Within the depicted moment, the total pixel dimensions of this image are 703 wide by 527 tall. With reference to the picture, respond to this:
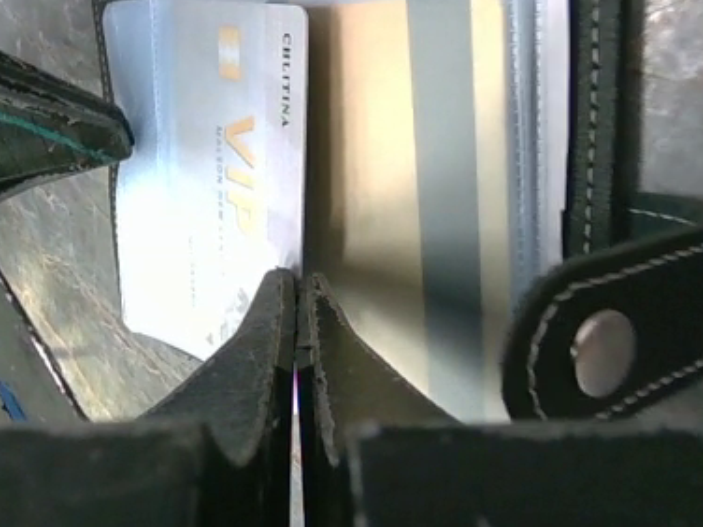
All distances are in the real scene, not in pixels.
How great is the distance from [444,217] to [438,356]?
0.088 feet

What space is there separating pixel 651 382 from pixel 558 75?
0.150ft

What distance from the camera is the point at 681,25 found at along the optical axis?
0.10m

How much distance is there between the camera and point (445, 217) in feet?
0.42

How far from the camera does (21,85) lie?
174 mm

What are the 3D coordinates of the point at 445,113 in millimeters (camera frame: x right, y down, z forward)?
(16, -25, 123)

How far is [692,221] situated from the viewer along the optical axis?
0.357ft

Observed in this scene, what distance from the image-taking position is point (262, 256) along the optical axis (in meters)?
0.16

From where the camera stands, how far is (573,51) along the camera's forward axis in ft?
0.36

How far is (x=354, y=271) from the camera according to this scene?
0.15 metres

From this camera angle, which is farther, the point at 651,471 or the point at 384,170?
the point at 384,170

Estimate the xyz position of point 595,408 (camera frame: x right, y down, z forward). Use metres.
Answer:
(0.028, 0.017, 0.089)

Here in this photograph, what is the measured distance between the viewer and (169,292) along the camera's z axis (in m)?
0.20

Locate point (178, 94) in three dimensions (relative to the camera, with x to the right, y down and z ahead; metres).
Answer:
(-0.042, -0.041, 0.171)

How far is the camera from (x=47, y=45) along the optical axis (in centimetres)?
23.9

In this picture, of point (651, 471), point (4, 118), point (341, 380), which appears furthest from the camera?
point (4, 118)

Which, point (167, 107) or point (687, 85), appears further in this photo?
point (167, 107)

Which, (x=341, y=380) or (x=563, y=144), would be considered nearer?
(x=341, y=380)

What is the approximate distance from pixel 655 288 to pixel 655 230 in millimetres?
19

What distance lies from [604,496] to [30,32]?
0.26m

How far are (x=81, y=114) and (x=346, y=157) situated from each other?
0.269ft

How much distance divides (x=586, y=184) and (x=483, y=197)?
1.7 centimetres

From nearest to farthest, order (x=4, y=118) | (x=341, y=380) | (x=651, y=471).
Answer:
1. (x=651, y=471)
2. (x=341, y=380)
3. (x=4, y=118)
